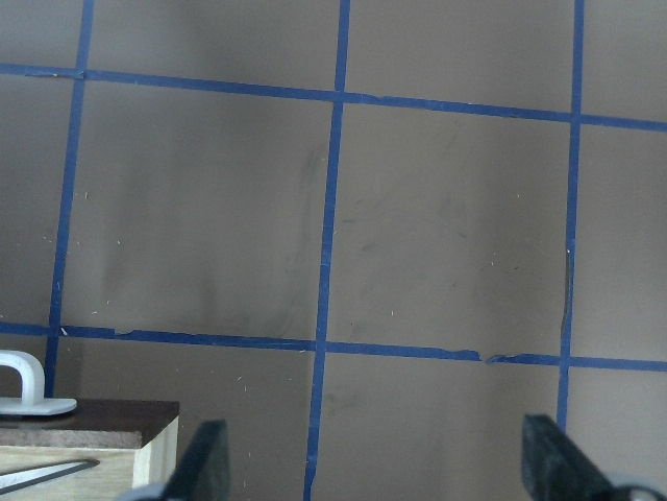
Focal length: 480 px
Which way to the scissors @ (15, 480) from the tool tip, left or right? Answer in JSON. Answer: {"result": "left"}
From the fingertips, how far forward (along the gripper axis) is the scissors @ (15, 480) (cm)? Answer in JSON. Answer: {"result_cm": 14.6}
